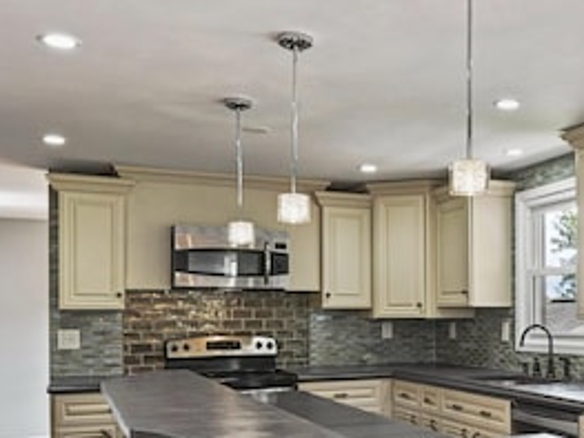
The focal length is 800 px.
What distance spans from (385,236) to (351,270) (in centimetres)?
35

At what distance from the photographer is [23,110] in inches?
168

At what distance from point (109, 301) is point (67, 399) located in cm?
74

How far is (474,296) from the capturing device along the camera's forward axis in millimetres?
5384

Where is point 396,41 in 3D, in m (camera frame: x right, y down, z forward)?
(0.39, -0.65, 3.01)

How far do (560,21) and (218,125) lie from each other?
7.19 feet

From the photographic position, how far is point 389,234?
19.6ft

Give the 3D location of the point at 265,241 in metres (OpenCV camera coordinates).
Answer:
(-0.17, 0.17, 5.85)

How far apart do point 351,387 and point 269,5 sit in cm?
336

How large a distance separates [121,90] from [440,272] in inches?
113

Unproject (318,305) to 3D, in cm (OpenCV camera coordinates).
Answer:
(21, 66, 611)

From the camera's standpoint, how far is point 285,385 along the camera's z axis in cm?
538

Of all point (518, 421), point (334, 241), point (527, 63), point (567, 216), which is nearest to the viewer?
point (527, 63)

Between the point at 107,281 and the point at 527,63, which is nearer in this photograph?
the point at 527,63

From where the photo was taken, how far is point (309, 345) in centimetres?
618

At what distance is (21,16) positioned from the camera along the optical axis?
2.98m

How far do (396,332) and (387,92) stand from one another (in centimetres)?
308

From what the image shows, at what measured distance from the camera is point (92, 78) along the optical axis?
3689 millimetres

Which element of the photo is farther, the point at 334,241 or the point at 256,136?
the point at 334,241

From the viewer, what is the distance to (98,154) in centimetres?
533

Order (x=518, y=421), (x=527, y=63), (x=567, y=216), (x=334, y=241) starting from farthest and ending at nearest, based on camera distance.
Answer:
(x=334, y=241) > (x=567, y=216) > (x=518, y=421) > (x=527, y=63)

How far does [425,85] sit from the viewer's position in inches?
140
